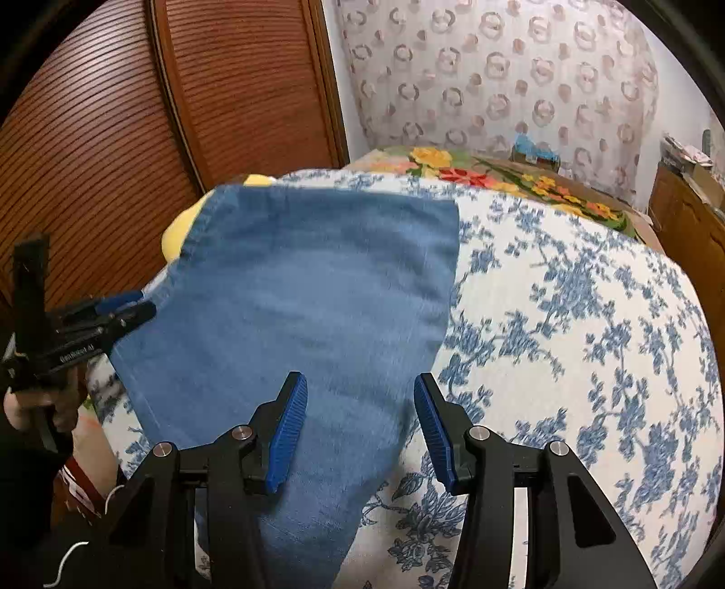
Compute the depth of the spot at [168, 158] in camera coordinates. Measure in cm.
about 59.3cm
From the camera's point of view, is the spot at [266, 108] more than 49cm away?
yep
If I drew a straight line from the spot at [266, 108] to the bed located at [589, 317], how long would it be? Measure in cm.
about 107.4cm
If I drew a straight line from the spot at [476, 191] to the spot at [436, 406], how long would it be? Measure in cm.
about 31.9cm
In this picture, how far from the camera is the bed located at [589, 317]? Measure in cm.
about 18.3cm
